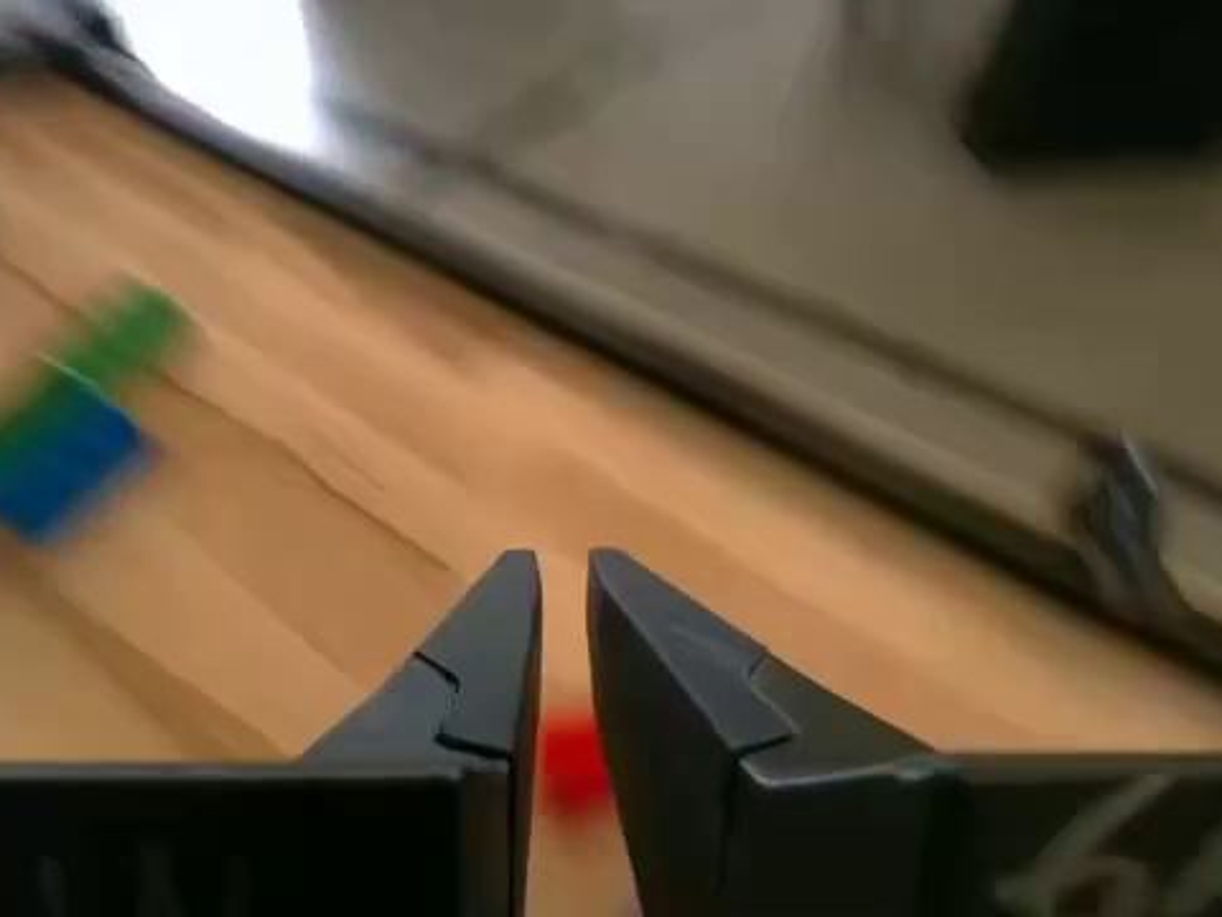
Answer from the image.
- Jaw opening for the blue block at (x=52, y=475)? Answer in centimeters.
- about 3.2 centimeters
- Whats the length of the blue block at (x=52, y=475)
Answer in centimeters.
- about 6.0 centimeters
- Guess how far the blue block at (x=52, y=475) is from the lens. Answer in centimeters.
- about 32.3 centimeters
